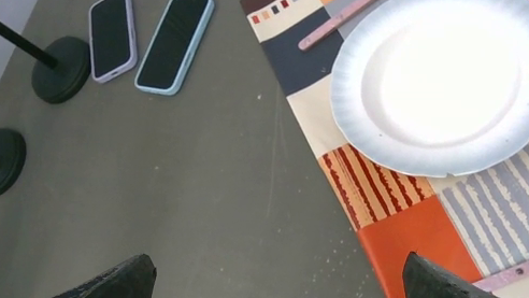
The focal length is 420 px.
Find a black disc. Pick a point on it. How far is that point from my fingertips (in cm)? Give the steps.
Where the fingertips would meet: pixel (278, 264), depth ≈ 14.9 cm
Black disc: pixel (58, 84), depth ≈ 63.5 cm
Forward = object depth - fingertip depth = 63.5 - 14.9 = 48.6 cm
Right of the fingertips ≈ -34.7 cm
Down from the fingertips ≈ -20.6 cm
Total distance = √(forward² + right² + down²) = √(48.6² + (-34.7)² + (-20.6)²) = 63.2 cm
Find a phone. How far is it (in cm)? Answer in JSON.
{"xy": [171, 52], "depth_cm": 57.3}
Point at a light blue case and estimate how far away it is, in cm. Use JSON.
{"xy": [171, 90], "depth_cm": 55.6}
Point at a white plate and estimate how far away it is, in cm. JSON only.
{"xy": [447, 79], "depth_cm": 41.2}
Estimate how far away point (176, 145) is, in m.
0.539
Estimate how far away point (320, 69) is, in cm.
48.9
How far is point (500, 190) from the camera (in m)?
0.382
